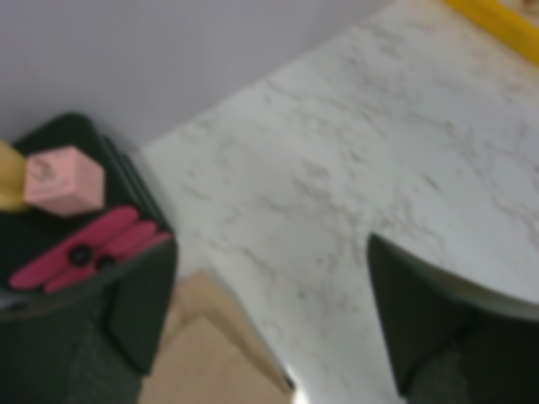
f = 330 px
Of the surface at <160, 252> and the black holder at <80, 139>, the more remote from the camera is the black holder at <80, 139>.
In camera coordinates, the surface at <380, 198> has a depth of 57.6 cm.
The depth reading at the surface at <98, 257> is 47.8 cm.
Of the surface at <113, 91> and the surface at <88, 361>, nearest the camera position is the surface at <88, 361>.
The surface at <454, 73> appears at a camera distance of 65.9 cm.
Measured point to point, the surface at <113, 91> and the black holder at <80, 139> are 11.1 cm apart.
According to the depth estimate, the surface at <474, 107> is 62.4 cm from the camera.
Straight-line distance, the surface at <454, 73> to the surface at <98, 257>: 73.0 cm.
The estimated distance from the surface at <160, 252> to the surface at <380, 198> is 50.5 cm.
